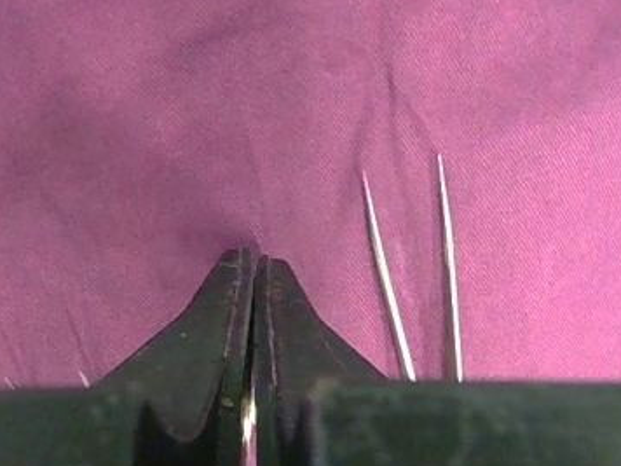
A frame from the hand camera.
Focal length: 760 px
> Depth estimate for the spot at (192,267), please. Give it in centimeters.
15.4 centimeters.
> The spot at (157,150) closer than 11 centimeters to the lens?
No.
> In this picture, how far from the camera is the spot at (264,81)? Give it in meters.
0.144 meters.
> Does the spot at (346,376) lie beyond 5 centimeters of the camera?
Yes.
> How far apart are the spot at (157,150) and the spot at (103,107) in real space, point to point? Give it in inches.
0.5 inches.
